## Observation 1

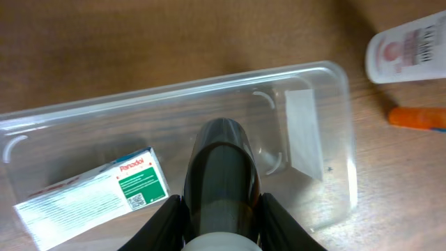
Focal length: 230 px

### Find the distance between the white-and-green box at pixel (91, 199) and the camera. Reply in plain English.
About 20.5 centimeters.

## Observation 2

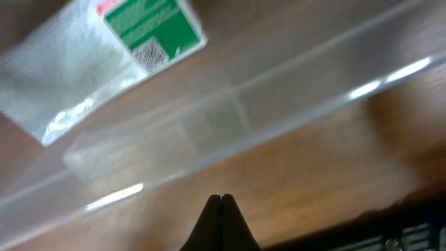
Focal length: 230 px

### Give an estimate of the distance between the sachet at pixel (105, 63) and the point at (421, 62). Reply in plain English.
Around 22.0 centimeters, point to point.

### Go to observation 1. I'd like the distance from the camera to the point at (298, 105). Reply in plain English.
The point at (298, 105) sits about 23.5 centimeters away.

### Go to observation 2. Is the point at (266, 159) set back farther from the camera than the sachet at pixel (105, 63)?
Yes.

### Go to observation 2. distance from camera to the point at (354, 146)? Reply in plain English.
Around 19.6 centimeters.

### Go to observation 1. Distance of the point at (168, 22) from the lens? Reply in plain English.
Somewhere near 23.8 centimeters.

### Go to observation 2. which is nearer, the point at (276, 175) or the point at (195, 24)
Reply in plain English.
the point at (195, 24)

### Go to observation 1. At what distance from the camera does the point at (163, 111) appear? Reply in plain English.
24.6 centimeters or so.

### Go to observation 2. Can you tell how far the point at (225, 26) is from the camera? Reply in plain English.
14.2 centimeters.

